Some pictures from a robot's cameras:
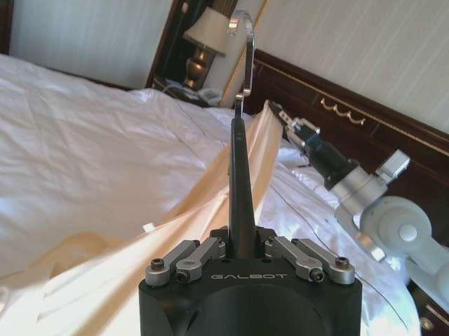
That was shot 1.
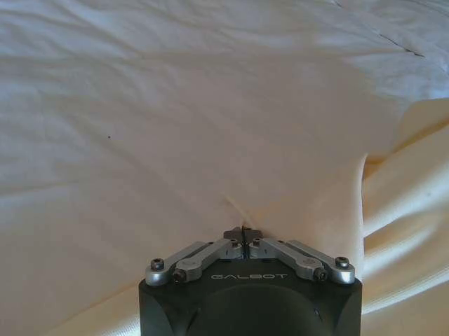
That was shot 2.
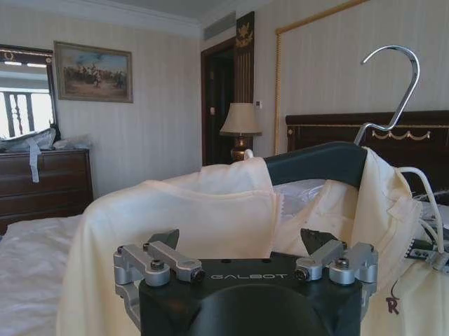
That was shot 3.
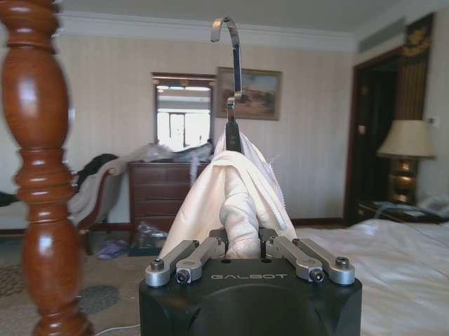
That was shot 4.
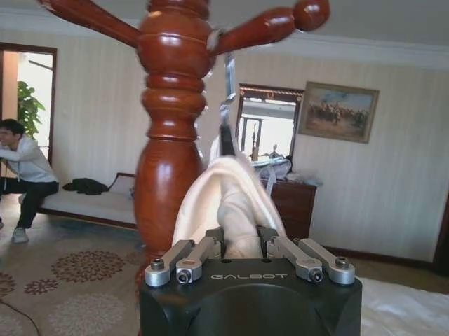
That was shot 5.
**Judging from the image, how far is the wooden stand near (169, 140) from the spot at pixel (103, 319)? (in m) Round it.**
1.9 meters.

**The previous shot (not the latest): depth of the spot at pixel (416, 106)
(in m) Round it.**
2.6 meters.

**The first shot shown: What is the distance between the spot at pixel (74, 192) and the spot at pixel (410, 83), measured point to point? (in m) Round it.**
1.9 meters.

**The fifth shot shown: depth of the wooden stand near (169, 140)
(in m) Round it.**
0.3 meters.

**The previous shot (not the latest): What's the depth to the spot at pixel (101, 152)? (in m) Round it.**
3.3 meters.

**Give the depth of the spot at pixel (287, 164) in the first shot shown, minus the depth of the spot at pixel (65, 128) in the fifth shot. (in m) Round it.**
-1.7 meters.

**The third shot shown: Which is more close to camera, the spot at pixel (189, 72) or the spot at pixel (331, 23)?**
The spot at pixel (331, 23).

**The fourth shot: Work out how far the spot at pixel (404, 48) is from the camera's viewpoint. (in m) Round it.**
2.7 meters.

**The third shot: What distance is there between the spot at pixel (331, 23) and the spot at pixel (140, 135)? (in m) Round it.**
2.5 meters.

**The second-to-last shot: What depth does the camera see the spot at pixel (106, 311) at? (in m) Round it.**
1.8 meters.

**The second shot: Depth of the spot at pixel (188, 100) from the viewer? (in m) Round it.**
0.4 meters.

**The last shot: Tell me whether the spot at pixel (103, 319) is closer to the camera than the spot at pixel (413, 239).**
Yes.

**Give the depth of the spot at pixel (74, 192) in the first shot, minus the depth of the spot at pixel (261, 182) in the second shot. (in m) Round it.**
0.4 meters.

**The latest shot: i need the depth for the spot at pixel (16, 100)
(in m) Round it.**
4.0 meters.

